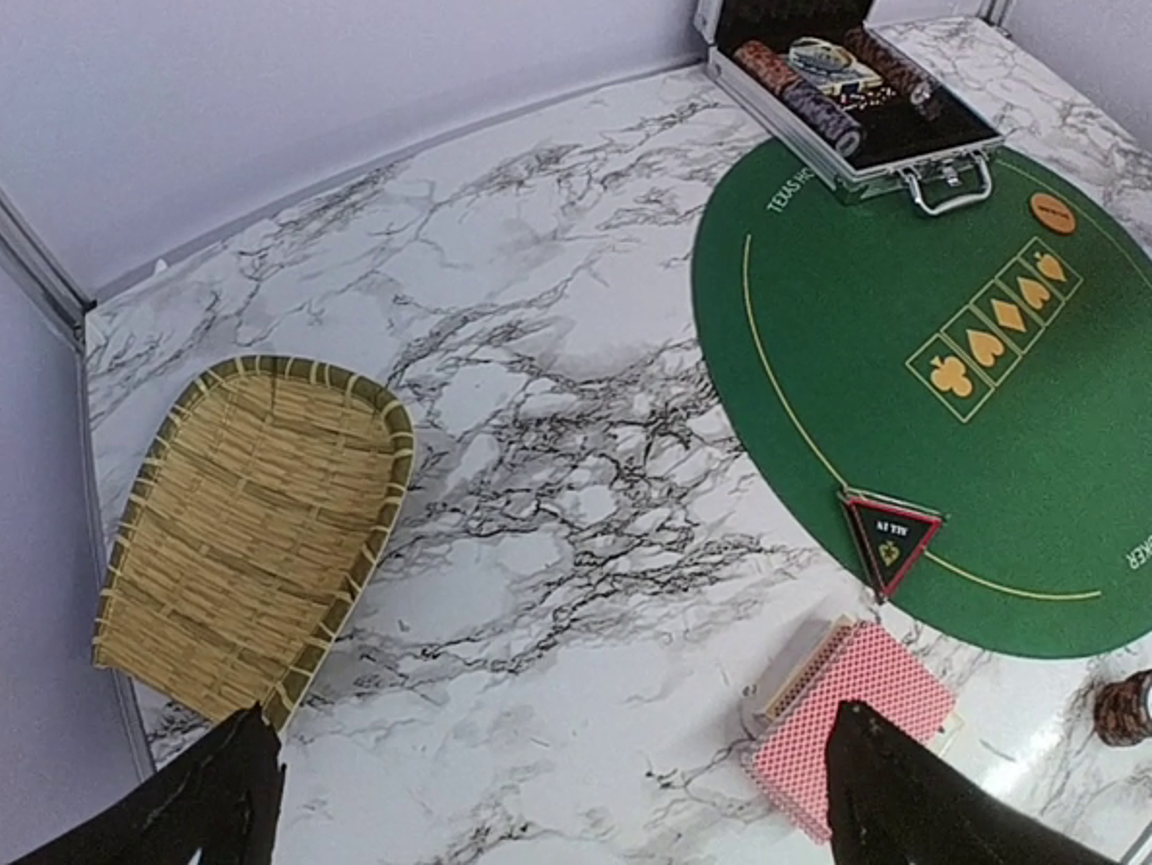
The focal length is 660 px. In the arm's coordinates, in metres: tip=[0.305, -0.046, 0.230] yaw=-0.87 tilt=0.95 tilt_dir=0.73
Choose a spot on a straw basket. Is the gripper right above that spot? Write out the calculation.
Straw basket: pixel (270, 485)
Where the gripper would land: (572, 754)
Gap right in the image ≈ -0.173 m
Gap up in the image ≈ 0.144 m
Image right, in the arm's axes = (cos(yaw), sin(yaw)) = (cos(-0.87), sin(-0.87)) = (0.645, -0.764)
Image up, in the arm's axes = (-sin(yaw), cos(yaw)) = (0.764, 0.645)
Move = gap right × image right + gap up × image up = -0.173 × (0.645, -0.764) + 0.144 × (0.764, 0.645) = (-0.002, 0.225) m
Target = tip + move = (0.305, -0.046) + (-0.002, 0.225) = (0.303, 0.179) m
Length of the move = √((-0.002)² + 0.225²) = 0.225 m
Lined up (within 0.02 m)? 0.225 ≥ 0.02, so no
